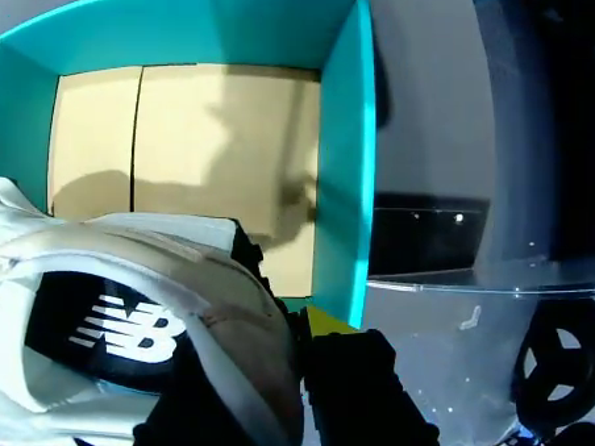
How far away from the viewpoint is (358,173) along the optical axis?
0.607 feet

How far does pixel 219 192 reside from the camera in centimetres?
29.4

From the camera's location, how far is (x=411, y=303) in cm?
34.9

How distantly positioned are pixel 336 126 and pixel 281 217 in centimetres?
12.0

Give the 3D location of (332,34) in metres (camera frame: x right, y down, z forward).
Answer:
(0.032, -0.171, 0.211)

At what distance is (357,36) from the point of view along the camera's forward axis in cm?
16.8

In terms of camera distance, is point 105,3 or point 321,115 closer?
point 105,3

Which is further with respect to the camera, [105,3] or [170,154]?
[170,154]

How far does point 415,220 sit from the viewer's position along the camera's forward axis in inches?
13.32

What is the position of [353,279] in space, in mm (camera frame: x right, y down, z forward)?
(39, 40, 190)

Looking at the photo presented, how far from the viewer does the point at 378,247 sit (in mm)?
335

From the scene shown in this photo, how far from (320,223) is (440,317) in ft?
0.81

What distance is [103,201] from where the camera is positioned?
0.897 ft

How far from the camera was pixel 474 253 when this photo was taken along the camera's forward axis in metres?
0.36

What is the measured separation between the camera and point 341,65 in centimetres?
21.1

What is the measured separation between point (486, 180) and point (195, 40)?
425mm

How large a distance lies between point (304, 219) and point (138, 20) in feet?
0.89

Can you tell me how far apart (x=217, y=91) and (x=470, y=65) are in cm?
37.5

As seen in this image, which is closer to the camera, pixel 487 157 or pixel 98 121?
pixel 98 121

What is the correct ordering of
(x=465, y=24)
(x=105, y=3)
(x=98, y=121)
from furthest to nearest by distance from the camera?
(x=465, y=24)
(x=98, y=121)
(x=105, y=3)

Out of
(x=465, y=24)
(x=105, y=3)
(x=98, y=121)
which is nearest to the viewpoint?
(x=105, y=3)

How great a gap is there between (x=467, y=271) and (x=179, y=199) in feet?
1.34

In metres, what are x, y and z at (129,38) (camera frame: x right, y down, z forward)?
(-0.168, -0.180, 0.194)
